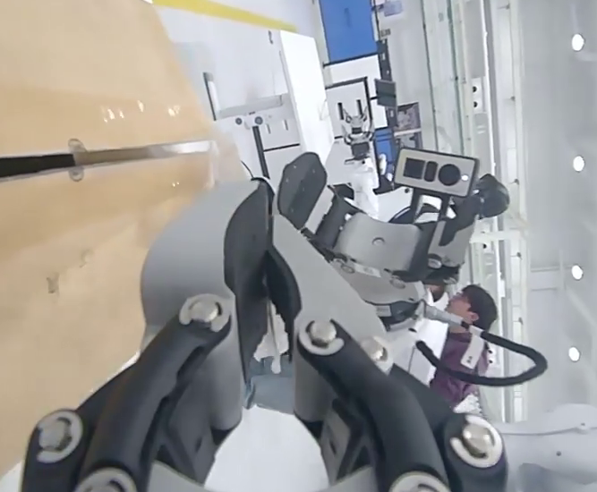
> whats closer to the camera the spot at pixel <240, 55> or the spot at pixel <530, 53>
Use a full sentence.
Of the spot at pixel <240, 55> and the spot at pixel <530, 53>, the camera is closer to the spot at pixel <240, 55>.
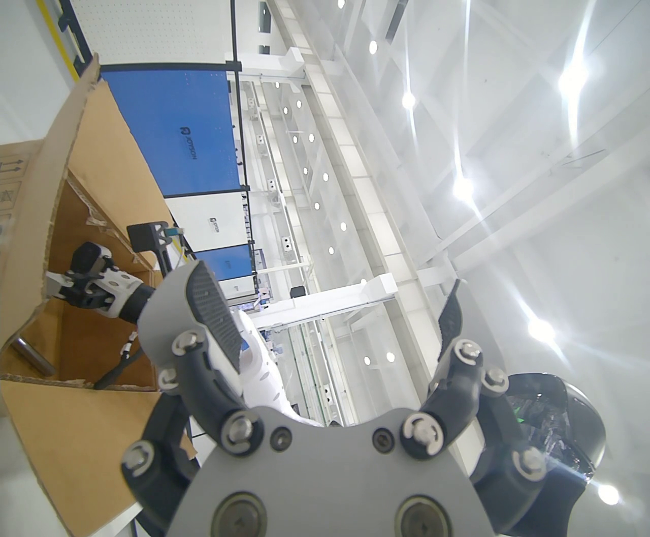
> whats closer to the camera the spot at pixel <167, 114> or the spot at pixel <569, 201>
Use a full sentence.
Of the spot at pixel <167, 114> and the spot at pixel <569, 201>, the camera is closer to the spot at pixel <167, 114>.
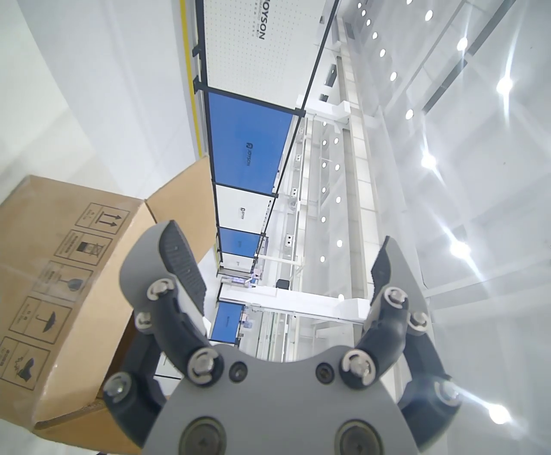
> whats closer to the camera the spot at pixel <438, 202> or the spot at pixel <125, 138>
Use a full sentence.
Of the spot at pixel <438, 202> and the spot at pixel <125, 138>, the camera is closer to the spot at pixel <125, 138>.
